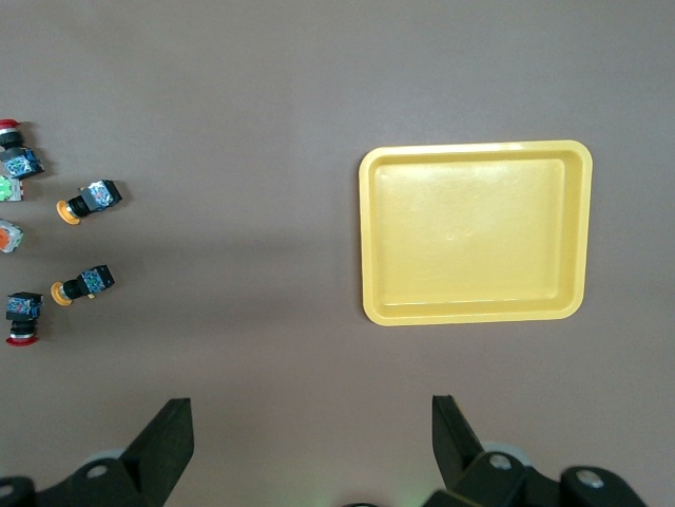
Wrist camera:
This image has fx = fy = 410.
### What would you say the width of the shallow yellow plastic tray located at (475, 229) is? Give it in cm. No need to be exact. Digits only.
33

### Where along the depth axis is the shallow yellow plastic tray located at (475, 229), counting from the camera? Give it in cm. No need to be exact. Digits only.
62

